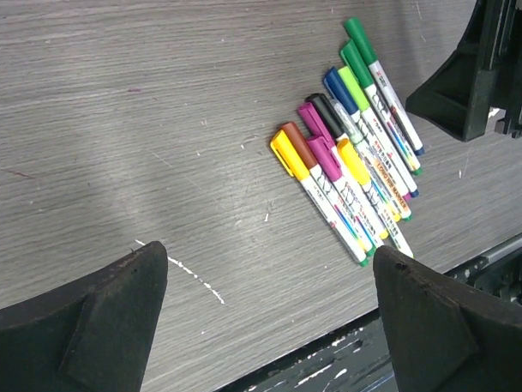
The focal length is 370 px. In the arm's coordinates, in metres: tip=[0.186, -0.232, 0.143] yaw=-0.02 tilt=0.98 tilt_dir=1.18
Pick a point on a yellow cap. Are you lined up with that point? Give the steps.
Yellow cap: pixel (281, 145)
Spot straight below the gripper: (184, 235)
Error right in the image ≈ 0.071 m
Error up in the image ≈ 0.067 m
Image right, in the arm's axes = (cos(yaw), sin(yaw)) = (cos(-0.02), sin(-0.02)) = (1.000, -0.020)
Image up, in the arm's axes = (-sin(yaw), cos(yaw)) = (0.020, 1.000)
Move = error right × image right + error up × image up = 0.071 × (1.000, -0.020) + 0.067 × (0.020, 1.000) = (0.072, 0.066) m
Target = tip + move = (0.186, -0.232) + (0.072, 0.066) = (0.258, -0.166) m
Distance to move = √(0.072² + 0.066²) = 0.098 m
Lined up (within 0.02 m)? 0.098 ≥ 0.02, so no
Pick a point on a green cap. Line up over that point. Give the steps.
Green cap: pixel (351, 59)
Spot straight below the gripper: (184, 235)
Error right in the image ≈ 0.137 m
Error up in the image ≈ 0.147 m
Image right, in the arm's axes = (cos(yaw), sin(yaw)) = (cos(-0.02), sin(-0.02)) = (1.000, -0.020)
Image up, in the arm's axes = (-sin(yaw), cos(yaw)) = (0.020, 1.000)
Move = error right × image right + error up × image up = 0.137 × (1.000, -0.020) + 0.147 × (0.020, 1.000) = (0.140, 0.144) m
Target = tip + move = (0.186, -0.232) + (0.140, 0.144) = (0.326, -0.088) m
Distance to move = √(0.140² + 0.144²) = 0.201 m
Lined up before the move (within 0.02 m)? 0.201 ≥ 0.02, so no
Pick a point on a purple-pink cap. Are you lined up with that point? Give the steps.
Purple-pink cap: pixel (319, 141)
Spot straight below the gripper: (184, 235)
Error right in the image ≈ 0.102 m
Error up in the image ≈ 0.072 m
Image right, in the arm's axes = (cos(yaw), sin(yaw)) = (cos(-0.02), sin(-0.02)) = (1.000, -0.020)
Image up, in the arm's axes = (-sin(yaw), cos(yaw)) = (0.020, 1.000)
Move = error right × image right + error up × image up = 0.102 × (1.000, -0.020) + 0.072 × (0.020, 1.000) = (0.103, 0.070) m
Target = tip + move = (0.186, -0.232) + (0.103, 0.070) = (0.289, -0.162) m
Distance to move = √(0.103² + 0.070²) = 0.125 m
Lined up (within 0.02 m)? 0.125 ≥ 0.02, so no
